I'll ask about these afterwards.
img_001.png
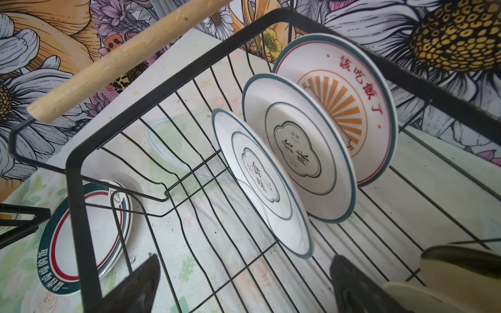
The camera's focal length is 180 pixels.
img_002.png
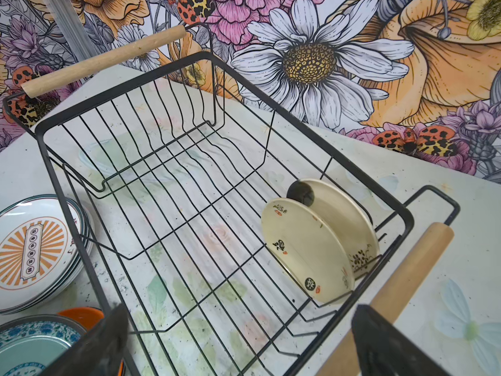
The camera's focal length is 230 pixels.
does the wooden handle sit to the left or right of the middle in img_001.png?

Left.

